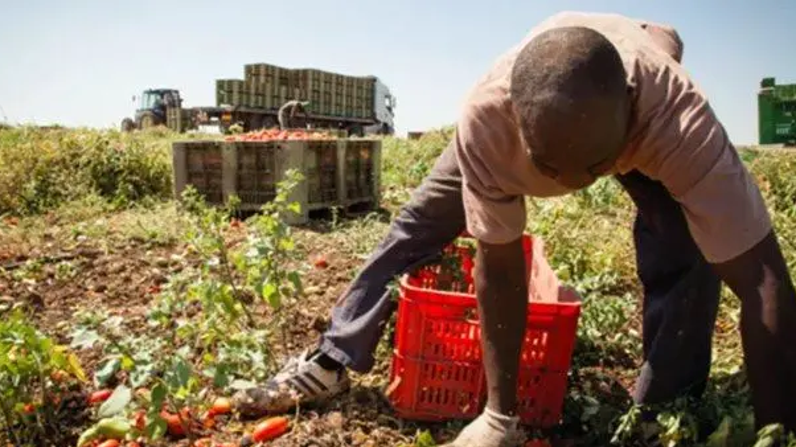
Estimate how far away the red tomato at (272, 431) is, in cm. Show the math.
Edge pixels: (251, 437), (289, 421)
Physical span ~ 14.4 cm
Apparent span = sqrt((289 - 251)**2 + (437 - 421)**2) = 41 px
Focal length ~ 690 px
Depth = focal length * physical span / apparent span = 690 * 14.4 / 41 = 242.3 cm
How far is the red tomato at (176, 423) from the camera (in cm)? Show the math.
Edge pixels: (166, 410), (178, 436)
Physical span ~ 10.1 cm
Apparent span = sqrt((178 - 166)**2 + (436 - 410)**2) = 29 px
Depth = focal length * physical span / apparent span = 690 * 10.1 / 29 = 240.3 cm
